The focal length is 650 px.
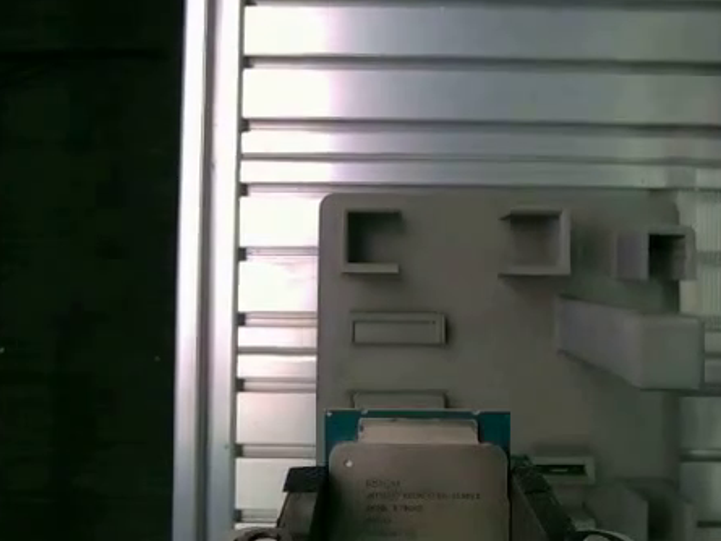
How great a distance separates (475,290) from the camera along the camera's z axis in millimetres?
387

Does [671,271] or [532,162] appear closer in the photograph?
[671,271]

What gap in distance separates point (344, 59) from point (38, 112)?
106.0 centimetres

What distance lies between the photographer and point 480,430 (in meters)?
0.163

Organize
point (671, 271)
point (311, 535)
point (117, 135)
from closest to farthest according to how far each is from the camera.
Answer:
point (311, 535)
point (671, 271)
point (117, 135)

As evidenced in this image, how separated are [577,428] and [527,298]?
8.3 cm

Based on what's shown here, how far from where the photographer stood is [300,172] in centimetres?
39.6

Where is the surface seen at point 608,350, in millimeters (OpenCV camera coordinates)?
(114, 37, 293)

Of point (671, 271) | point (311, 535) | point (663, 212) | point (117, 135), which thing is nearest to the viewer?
point (311, 535)

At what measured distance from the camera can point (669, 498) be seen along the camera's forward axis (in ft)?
1.201

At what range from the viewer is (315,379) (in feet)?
1.300

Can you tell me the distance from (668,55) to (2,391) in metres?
1.283

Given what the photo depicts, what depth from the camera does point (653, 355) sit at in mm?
245

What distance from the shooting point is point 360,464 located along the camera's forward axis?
0.501ft

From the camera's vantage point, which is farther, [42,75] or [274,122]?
[42,75]

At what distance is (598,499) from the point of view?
0.383 metres

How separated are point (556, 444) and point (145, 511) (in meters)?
1.073

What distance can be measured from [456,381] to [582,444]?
84 millimetres

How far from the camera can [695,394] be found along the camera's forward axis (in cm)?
39.1

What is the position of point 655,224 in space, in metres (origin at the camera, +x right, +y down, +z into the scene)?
(0.179, -0.028, 0.383)

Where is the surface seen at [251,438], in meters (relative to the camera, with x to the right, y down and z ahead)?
(-0.066, 0.102, 0.398)

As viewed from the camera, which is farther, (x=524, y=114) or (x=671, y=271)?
(x=524, y=114)

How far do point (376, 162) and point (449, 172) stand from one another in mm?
45
